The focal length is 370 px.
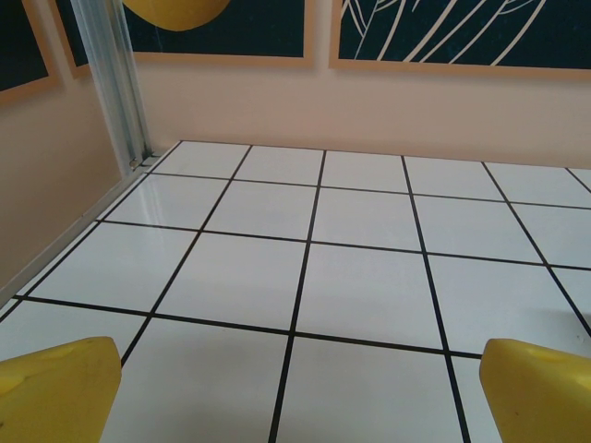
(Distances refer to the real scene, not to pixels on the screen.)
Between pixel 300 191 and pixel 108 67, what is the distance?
0.282m

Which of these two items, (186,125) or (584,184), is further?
(186,125)

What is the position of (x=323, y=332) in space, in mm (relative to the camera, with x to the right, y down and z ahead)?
(20, 73, 243)

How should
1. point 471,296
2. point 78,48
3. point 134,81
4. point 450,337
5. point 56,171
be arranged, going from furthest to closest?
point 134,81 > point 78,48 > point 56,171 > point 471,296 > point 450,337

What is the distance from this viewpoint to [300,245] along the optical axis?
0.320m

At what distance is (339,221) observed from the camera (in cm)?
35.0

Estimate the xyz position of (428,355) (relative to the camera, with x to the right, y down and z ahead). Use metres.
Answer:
(0.085, 0.083, 0.228)

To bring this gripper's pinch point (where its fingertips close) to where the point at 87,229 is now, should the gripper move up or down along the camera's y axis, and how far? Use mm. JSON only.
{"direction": "up", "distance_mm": 29}

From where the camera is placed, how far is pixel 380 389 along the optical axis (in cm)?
21.0

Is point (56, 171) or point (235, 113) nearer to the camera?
point (56, 171)

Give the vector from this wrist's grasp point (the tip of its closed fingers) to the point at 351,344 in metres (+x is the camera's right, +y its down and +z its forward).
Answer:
(0.036, 0.044, 0.141)

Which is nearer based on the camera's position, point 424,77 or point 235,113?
point 424,77

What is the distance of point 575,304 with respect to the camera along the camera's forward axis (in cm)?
26.4

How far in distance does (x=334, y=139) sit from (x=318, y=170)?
0.236 feet

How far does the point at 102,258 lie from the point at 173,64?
0.280m

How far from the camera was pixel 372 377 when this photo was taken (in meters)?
0.216

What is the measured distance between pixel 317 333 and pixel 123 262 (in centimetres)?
17.0

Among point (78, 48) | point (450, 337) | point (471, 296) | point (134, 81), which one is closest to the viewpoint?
point (450, 337)

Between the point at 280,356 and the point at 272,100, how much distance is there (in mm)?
340

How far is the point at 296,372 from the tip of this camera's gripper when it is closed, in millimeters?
136

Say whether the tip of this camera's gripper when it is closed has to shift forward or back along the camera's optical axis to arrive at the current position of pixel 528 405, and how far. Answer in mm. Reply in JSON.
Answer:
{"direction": "back", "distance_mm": 17}

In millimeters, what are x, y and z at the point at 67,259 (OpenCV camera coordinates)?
(-187, 30, 299)

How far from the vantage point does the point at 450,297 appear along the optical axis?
0.883ft

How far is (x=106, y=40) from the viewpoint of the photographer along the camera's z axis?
425 millimetres

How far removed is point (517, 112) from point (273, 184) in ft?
1.002

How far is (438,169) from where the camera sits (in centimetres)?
44.1

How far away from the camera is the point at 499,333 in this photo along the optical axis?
24.3 centimetres
